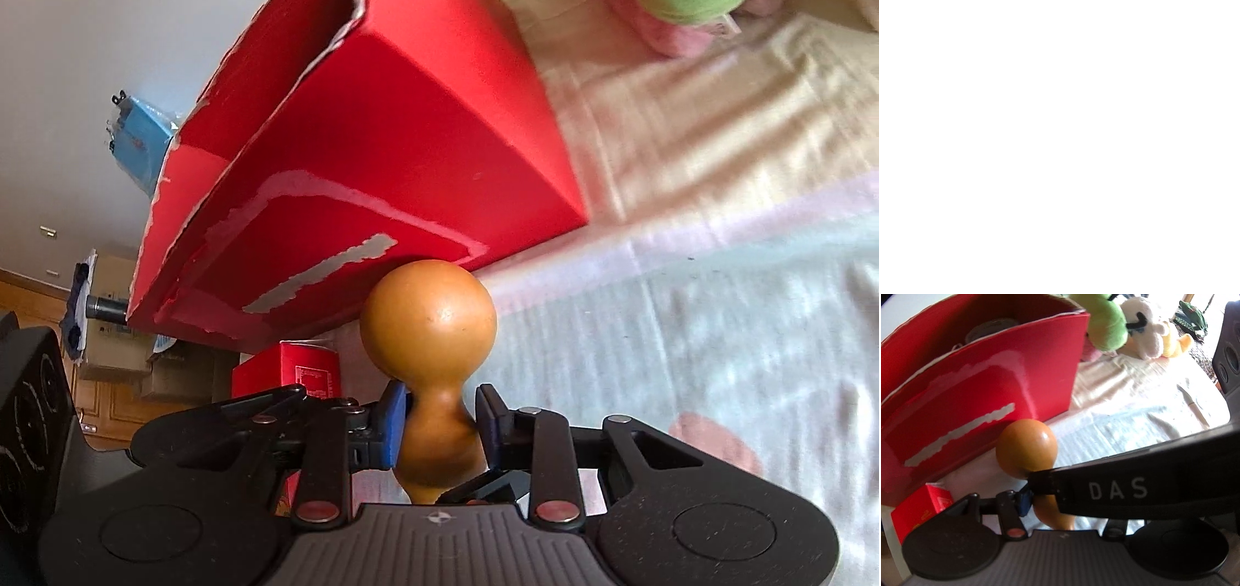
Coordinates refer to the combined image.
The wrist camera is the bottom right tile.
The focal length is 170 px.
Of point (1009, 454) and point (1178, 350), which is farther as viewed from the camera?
point (1178, 350)

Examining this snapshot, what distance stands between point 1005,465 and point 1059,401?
0.317 feet

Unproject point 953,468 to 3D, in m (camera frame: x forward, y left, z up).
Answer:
(0.163, 0.136, -0.031)

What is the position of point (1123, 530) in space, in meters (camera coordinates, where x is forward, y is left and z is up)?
(0.063, -0.024, -0.039)

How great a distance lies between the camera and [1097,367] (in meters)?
0.275

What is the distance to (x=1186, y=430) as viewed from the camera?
0.260 meters

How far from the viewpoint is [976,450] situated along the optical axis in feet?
0.553

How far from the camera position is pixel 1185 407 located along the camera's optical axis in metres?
0.283

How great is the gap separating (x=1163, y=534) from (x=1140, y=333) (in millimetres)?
338

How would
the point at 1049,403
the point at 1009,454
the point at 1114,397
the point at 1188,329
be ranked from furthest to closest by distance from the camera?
the point at 1188,329 > the point at 1114,397 > the point at 1049,403 > the point at 1009,454

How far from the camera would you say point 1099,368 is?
27.4 cm

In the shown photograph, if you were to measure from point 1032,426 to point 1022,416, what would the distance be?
4.2cm

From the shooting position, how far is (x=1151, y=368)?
0.304 m

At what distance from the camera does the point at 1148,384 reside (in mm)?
279

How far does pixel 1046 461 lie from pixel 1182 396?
330 millimetres

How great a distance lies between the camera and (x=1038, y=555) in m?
0.047

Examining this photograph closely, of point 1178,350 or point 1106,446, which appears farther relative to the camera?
point 1178,350
